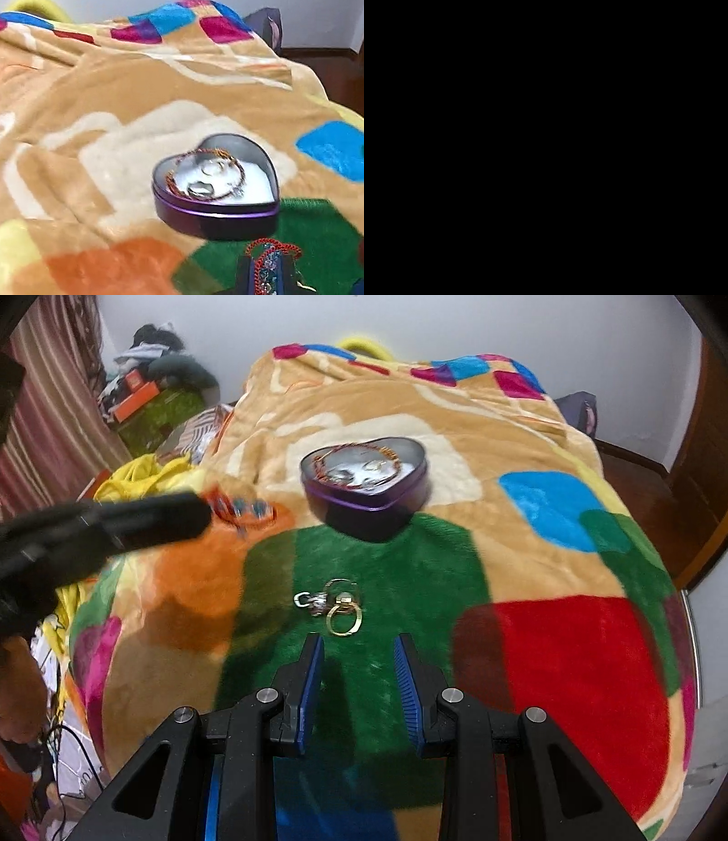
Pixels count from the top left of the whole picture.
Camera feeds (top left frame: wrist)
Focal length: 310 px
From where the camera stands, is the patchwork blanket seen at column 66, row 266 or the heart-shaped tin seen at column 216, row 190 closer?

the patchwork blanket

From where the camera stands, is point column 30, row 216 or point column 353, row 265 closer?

point column 353, row 265

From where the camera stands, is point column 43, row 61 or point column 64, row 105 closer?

point column 64, row 105

